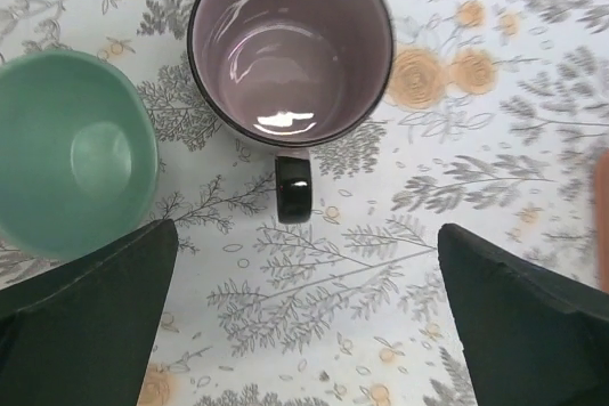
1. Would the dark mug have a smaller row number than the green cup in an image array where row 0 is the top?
Yes
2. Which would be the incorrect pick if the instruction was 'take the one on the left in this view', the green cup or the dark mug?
The dark mug
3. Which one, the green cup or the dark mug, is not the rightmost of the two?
The green cup
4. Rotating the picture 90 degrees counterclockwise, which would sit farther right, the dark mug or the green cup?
The green cup
